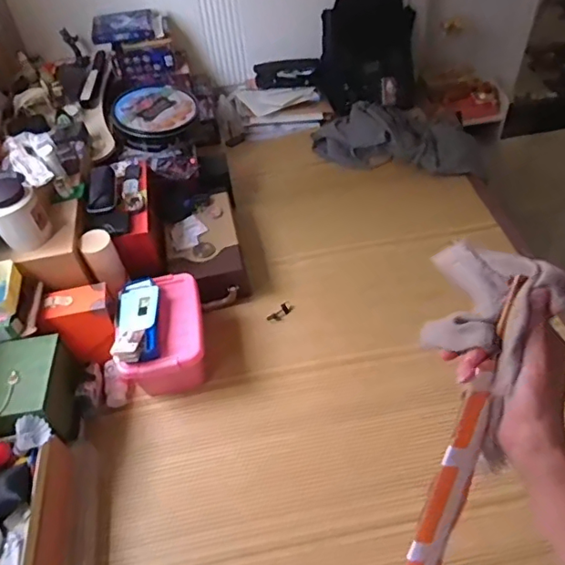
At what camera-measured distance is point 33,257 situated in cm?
118.2

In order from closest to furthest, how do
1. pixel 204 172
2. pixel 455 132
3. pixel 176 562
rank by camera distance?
pixel 176 562 → pixel 204 172 → pixel 455 132

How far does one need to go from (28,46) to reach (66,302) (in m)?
1.119

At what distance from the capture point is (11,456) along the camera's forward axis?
103.4cm

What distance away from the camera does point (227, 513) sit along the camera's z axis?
1.123m

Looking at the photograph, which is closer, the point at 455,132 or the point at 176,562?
the point at 176,562

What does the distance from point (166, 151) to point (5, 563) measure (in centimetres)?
109.2

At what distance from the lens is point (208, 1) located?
1822mm

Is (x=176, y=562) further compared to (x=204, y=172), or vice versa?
(x=204, y=172)

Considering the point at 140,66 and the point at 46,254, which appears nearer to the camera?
the point at 46,254

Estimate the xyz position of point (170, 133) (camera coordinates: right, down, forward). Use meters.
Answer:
(-0.324, -0.432, 1.553)

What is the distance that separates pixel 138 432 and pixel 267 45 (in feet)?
4.517

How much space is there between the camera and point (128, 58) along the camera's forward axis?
1740 mm

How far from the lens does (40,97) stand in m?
1.594

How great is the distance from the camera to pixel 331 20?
1874 mm

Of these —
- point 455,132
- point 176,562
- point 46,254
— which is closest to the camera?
point 176,562

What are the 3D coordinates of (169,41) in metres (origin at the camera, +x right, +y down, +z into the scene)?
(-0.376, -0.798, 1.773)

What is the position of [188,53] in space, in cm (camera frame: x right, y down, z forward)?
(-33.8, -82.2, 191.9)

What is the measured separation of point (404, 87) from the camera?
6.560 feet

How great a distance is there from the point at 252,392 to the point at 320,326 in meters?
0.258

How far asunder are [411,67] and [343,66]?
0.275 m

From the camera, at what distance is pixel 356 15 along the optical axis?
187.8 centimetres

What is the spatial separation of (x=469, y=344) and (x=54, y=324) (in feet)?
3.224
